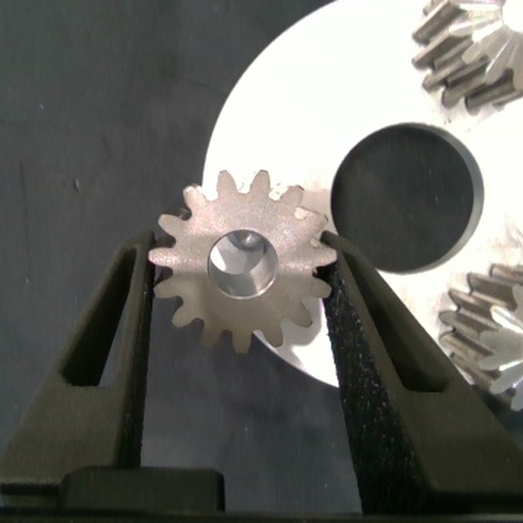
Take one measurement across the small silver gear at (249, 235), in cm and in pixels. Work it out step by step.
Actual size ~ 3.7 cm
Edge pixels: (221, 333), (268, 174)
Size in pixels = sqrt((268 - 221)**2 + (333 - 174)**2) = 166 px
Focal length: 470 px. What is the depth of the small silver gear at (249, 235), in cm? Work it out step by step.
Distance = focal length * actual size / size in pixels = 470 * 3.7 / 166 = 10.5 cm
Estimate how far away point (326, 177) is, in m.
0.164
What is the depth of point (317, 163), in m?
0.164
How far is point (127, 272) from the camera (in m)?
0.106
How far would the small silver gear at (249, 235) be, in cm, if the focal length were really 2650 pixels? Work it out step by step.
Distance = focal length * actual size / size in pixels = 2650 * 3.7 / 166 = 59.1 cm
